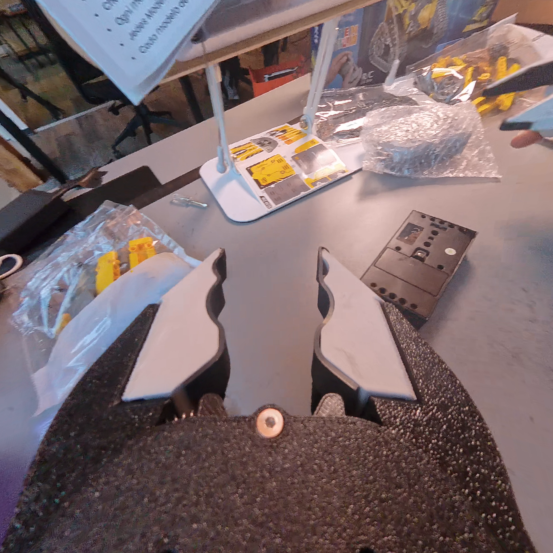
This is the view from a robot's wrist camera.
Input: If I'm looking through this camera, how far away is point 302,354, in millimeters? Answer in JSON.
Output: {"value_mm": 190}
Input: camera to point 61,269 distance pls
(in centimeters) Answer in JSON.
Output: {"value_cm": 24.2}
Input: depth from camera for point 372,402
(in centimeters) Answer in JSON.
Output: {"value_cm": 6.2}
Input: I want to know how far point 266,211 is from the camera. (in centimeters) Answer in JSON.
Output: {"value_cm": 28.6}
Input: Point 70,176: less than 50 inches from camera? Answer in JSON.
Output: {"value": false}
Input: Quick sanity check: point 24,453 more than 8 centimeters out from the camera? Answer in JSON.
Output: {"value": true}
